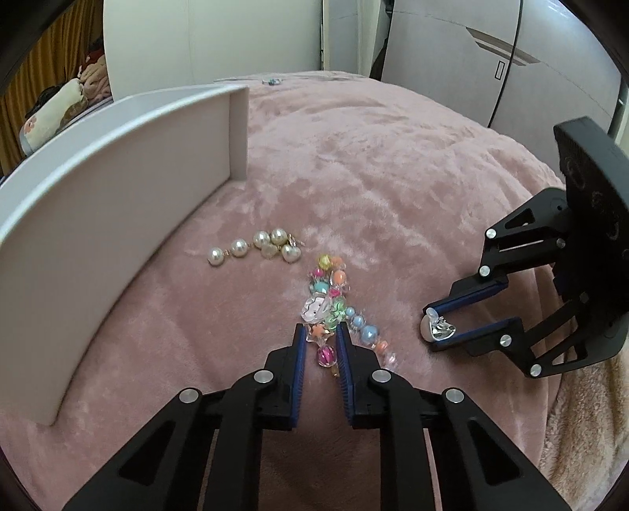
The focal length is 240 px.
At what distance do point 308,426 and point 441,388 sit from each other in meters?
0.082

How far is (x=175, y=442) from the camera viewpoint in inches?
1.75

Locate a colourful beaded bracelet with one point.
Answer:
[334,299]

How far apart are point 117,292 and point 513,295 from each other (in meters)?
0.309

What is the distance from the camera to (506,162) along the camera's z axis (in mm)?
286

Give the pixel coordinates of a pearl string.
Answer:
(260, 248)

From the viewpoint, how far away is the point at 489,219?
20.8 cm

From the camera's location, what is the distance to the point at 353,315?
0.142m

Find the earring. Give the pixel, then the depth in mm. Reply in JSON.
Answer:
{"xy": [438, 328], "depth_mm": 135}

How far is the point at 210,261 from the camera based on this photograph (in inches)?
5.99

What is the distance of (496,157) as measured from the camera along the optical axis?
295 mm

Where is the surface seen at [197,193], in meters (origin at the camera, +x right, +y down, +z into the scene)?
(-0.101, -0.065, 0.179)

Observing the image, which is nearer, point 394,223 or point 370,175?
point 394,223

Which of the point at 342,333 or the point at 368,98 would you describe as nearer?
the point at 342,333

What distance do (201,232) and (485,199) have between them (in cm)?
30.1

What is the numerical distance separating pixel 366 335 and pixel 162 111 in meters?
0.180

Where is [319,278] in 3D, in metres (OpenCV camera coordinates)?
(0.001, 0.005, 0.152)

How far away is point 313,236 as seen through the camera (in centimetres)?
17.8

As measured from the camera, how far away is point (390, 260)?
0.172 metres

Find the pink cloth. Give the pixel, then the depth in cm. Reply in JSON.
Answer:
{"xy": [393, 177], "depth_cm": 23.3}

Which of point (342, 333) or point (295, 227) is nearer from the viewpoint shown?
point (342, 333)

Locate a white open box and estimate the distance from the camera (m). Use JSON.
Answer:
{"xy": [117, 188], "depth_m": 0.093}
